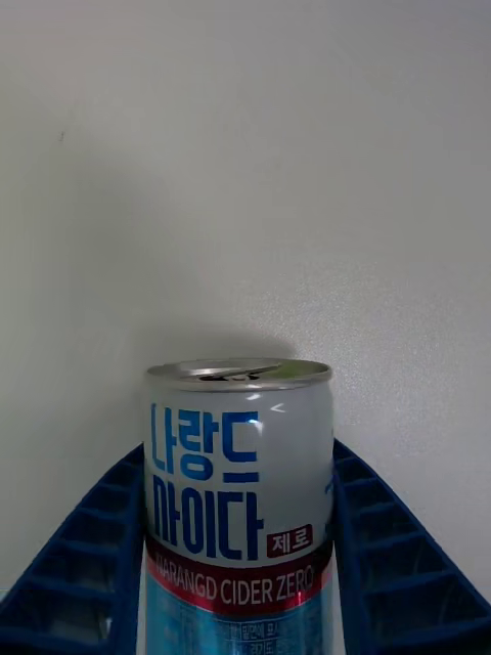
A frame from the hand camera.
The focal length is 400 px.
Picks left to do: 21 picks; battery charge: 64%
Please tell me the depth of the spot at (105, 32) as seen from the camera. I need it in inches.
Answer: 5.3
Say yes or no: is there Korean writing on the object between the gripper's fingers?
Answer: Yes, there is.
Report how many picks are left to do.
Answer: 21 picks
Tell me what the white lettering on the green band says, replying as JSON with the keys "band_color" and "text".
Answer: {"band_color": "red", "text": "NARANGD CIDER ZERO"}
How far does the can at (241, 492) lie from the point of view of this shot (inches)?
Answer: 3.5
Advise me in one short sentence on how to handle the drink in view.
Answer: Grip it gently and keep it upright, as the thin metal can dent and any liquid inside could spill.
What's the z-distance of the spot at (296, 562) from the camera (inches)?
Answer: 3.6
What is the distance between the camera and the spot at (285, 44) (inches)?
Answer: 5.3
